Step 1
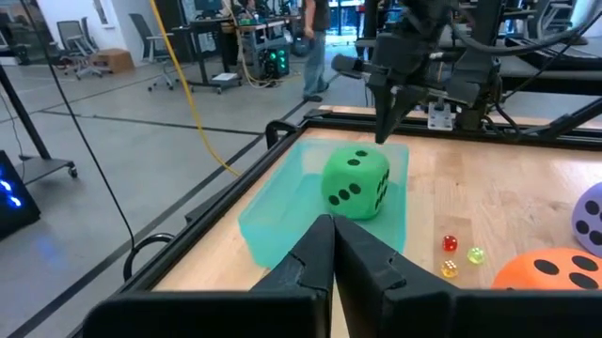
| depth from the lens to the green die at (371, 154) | 0.42 metres |
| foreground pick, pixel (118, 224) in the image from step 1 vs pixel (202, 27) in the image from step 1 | pixel (118, 224) in the image from step 1 |
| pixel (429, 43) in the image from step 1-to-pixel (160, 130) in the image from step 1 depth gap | 2.75 metres |
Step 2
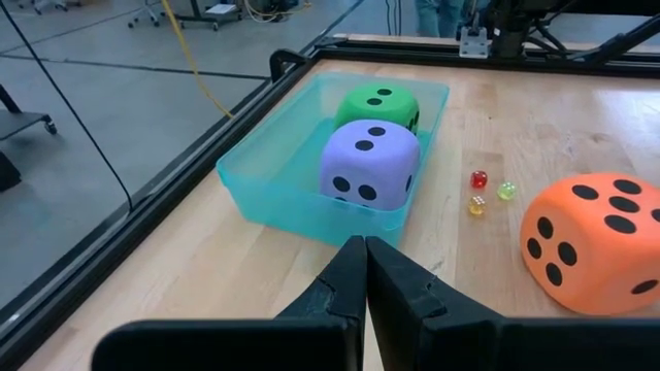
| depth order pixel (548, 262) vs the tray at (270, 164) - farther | the tray at (270, 164) |
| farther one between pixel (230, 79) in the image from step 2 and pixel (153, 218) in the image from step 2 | pixel (230, 79) in the image from step 2 |
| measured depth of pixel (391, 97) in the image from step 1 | 0.38 metres |
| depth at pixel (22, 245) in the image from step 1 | 1.72 metres |
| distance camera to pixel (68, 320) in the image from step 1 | 1.28 metres |
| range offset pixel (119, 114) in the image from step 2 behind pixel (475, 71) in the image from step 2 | 1.76 metres |
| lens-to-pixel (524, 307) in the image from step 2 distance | 0.26 metres |
